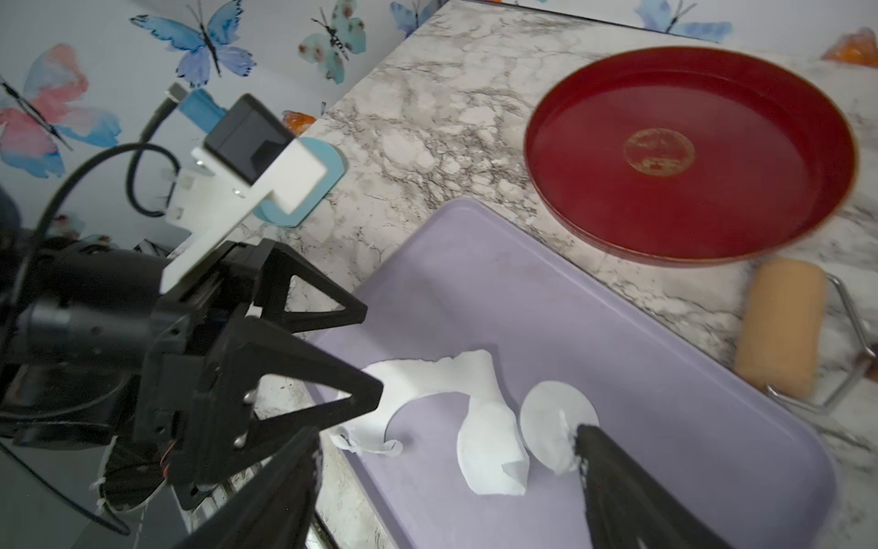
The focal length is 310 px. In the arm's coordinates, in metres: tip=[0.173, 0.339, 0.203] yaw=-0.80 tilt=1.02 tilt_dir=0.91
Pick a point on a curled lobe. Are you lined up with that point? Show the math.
Curled lobe: pixel (489, 437)
Where the gripper would land if lowered straight down: (492, 462)
Error right in the picture ≈ -0.001 m
Error up in the picture ≈ 0.018 m
Picture right, in the arm's axes = (cos(yaw), sin(yaw)) = (cos(-0.80), sin(-0.80)) = (0.697, -0.717)
Picture up, in the arm's axes = (-sin(yaw), cos(yaw)) = (0.717, 0.697)
Move = error right · picture right + error up · picture up = -0.001 · (0.697, -0.717) + 0.018 · (0.717, 0.697) = (0.012, 0.013) m
New position = tip + move = (0.173, 0.339) + (0.012, 0.013) = (0.185, 0.352) m
Length of the move = √(0.012² + 0.013²) = 0.018 m
Lined up (within 0.02 m)? 0.018 < 0.02, so yes
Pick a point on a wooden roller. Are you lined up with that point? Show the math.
Wooden roller: pixel (779, 328)
Where the gripper would land if lowered straight down: (492, 462)
Error right in the picture ≈ 0.219 m
Error up in the picture ≈ 0.082 m
Picture right, in the arm's axes = (cos(yaw), sin(yaw)) = (cos(-0.80), sin(-0.80)) = (0.697, -0.717)
Picture up, in the arm's axes = (-sin(yaw), cos(yaw)) = (0.717, 0.697)
Move = error right · picture right + error up · picture up = 0.219 · (0.697, -0.717) + 0.082 · (0.717, 0.697) = (0.211, -0.100) m
New position = tip + move = (0.173, 0.339) + (0.211, -0.100) = (0.384, 0.239) m
Length of the move = √(0.211² + (-0.100)²) = 0.233 m
Lined up (within 0.02 m)? 0.233 ≥ 0.02, so no
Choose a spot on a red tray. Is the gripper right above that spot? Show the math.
Red tray: pixel (688, 157)
Where the gripper would land if lowered straight down: (492, 462)
Error right in the picture ≈ 0.240 m
Error up in the picture ≈ 0.279 m
Picture right, in the arm's axes = (cos(yaw), sin(yaw)) = (cos(-0.80), sin(-0.80)) = (0.697, -0.717)
Picture up, in the arm's axes = (-sin(yaw), cos(yaw)) = (0.717, 0.697)
Move = error right · picture right + error up · picture up = 0.240 · (0.697, -0.717) + 0.279 · (0.717, 0.697) = (0.367, 0.022) m
New position = tip + move = (0.173, 0.339) + (0.367, 0.022) = (0.540, 0.361) m
Length of the move = √(0.367² + 0.022²) = 0.368 m
Lined up (within 0.02 m)? 0.368 ≥ 0.02, so no
